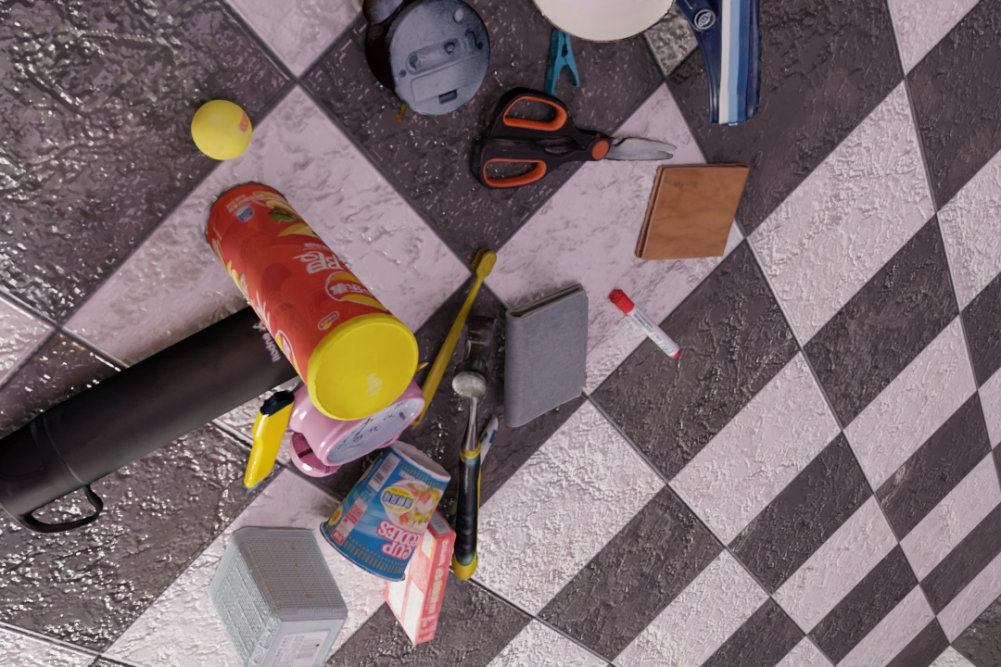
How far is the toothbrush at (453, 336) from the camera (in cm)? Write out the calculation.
Edges: (489, 249), (414, 424)
Actual size across the line of sight: about 18.0 cm
Size in pixels = sqrt((489 - 414)^2 + (424 - 249)^2) = 190 px
Focal length: about 850 px
Distance from the camera = focal length * actual size / size in pixels = 850 * 18.0 / 190 = 80.5 cm
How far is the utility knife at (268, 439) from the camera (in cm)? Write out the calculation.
Edges: (284, 390), (248, 488)
Actual size across the line of sight: about 8.8 cm
Size in pixels = sqrt((284 - 248)^2 + (488 - 390)^2) = 104 px
Distance from the camera = focal length * actual size / size in pixels = 850 * 8.8 / 104 = 71.9 cm
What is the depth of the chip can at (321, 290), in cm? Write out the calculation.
Edges: (212, 204), (397, 399)
Actual size across the line of sight: about 18.2 cm
Size in pixels = sqrt((397 - 212)^2 + (399 - 204)^2) = 269 px
Distance from the camera = focal length * actual size / size in pixels = 850 * 18.2 / 269 = 57.5 cm
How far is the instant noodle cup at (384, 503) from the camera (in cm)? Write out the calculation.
Edges: (432, 459), (353, 563)
Actual size across the line of sight: about 12.7 cm
Size in pixels = sqrt((432 - 353)^2 + (563 - 459)^2) = 131 px
Distance from the camera = focal length * actual size / size in pixels = 850 * 12.7 / 131 = 82.4 cm
